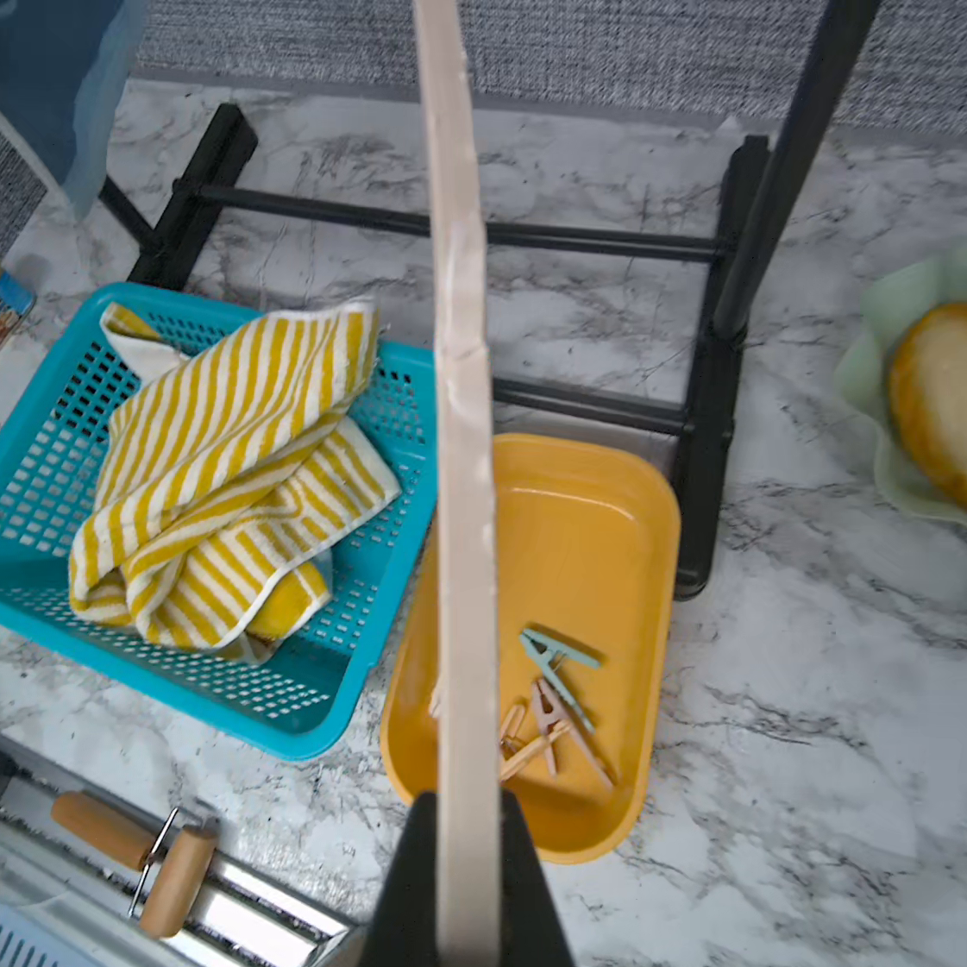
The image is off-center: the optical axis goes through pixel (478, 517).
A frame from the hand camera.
**Question:** camera frame is x right, y up, z backward. where is the mint clothespin, in inches?
**Answer:** (2.8, -4.8, -16.1)

